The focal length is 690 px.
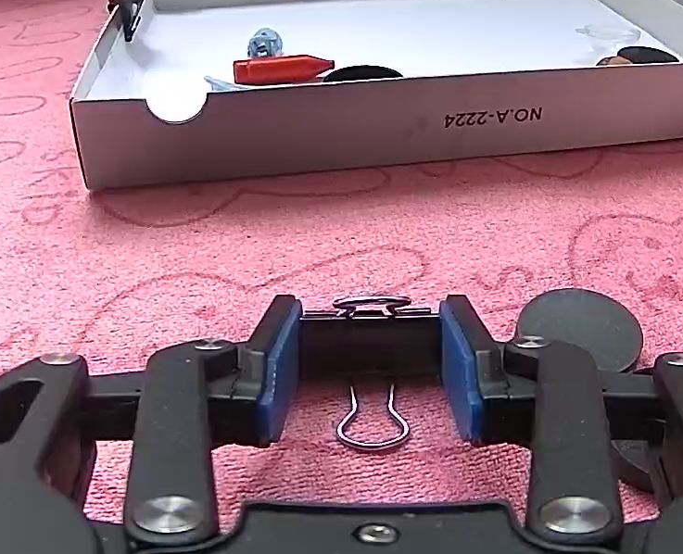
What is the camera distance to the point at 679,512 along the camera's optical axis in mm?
60

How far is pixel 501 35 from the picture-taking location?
358 mm

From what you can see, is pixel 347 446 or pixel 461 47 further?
pixel 461 47

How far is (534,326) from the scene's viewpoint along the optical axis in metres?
0.173

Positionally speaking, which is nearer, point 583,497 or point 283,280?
point 583,497

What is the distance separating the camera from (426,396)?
16.5 cm

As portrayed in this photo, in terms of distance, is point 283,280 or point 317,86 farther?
point 317,86

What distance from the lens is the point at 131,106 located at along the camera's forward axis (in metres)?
0.219

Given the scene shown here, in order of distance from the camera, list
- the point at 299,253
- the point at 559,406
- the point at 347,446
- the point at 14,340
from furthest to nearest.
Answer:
1. the point at 299,253
2. the point at 14,340
3. the point at 347,446
4. the point at 559,406

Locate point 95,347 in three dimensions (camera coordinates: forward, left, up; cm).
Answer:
(18.0, 6.6, -2.1)

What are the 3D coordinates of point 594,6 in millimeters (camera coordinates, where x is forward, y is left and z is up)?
(405, -166, 173)

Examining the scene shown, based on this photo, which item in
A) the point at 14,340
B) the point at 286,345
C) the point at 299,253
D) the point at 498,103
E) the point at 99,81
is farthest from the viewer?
the point at 99,81

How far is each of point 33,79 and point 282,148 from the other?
7.19 inches

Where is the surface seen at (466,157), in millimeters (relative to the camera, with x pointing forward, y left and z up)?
(250, -46, 44)

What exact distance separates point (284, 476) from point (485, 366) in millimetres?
61

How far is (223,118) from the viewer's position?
0.226 m

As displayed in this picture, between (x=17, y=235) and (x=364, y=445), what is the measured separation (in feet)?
0.467

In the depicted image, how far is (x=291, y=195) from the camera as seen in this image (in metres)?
0.236

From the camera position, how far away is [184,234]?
0.724ft

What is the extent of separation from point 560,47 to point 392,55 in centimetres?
9.3

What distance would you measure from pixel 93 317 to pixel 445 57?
22.4 centimetres

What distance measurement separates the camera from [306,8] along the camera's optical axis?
400mm

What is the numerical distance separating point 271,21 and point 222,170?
0.182 m
